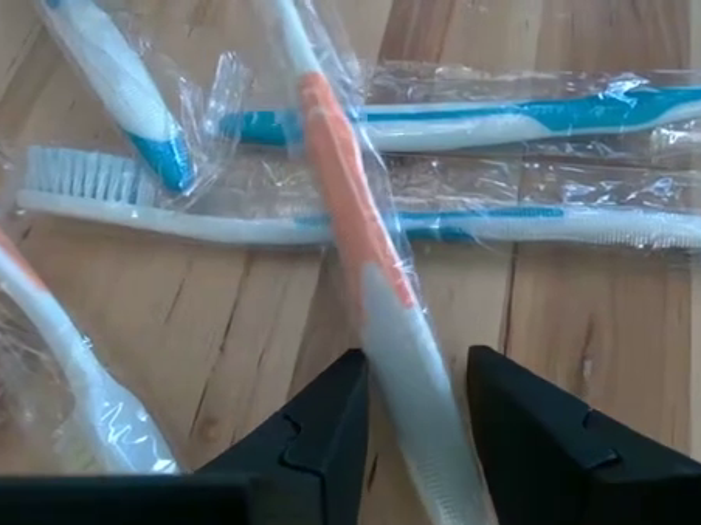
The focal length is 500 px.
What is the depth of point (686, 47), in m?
0.144
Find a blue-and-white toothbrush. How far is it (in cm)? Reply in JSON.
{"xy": [104, 54], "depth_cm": 12.2}
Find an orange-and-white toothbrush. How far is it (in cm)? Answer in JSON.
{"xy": [396, 333], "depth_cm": 9.9}
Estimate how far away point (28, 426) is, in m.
0.104
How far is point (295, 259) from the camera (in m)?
0.119
